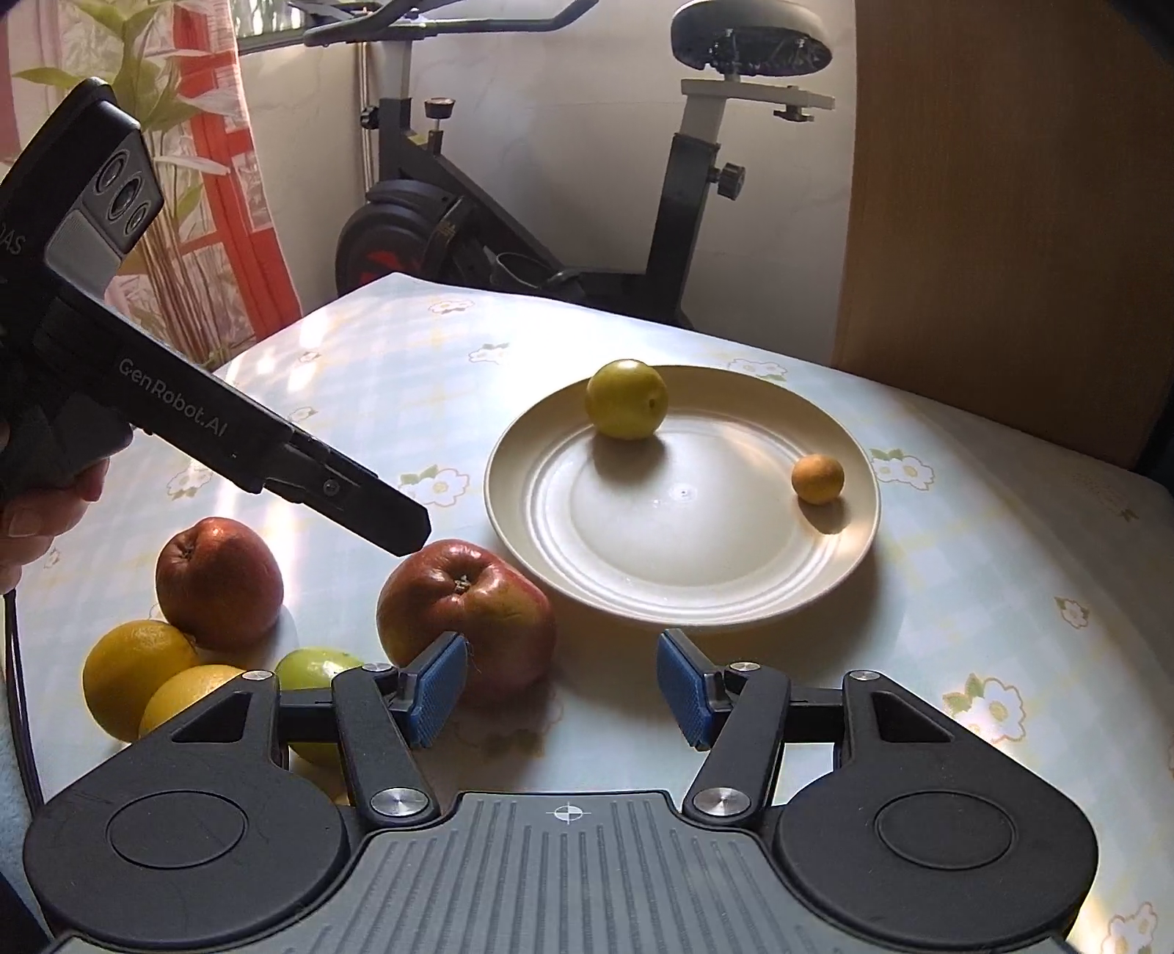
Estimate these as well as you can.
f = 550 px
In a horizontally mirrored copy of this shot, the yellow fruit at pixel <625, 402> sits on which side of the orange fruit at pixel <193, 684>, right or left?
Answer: Left.
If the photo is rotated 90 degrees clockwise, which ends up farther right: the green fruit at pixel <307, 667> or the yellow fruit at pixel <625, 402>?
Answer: The yellow fruit.
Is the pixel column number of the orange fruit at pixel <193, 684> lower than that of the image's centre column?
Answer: Yes.
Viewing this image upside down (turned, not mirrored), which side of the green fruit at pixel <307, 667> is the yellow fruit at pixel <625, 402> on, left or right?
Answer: Left.
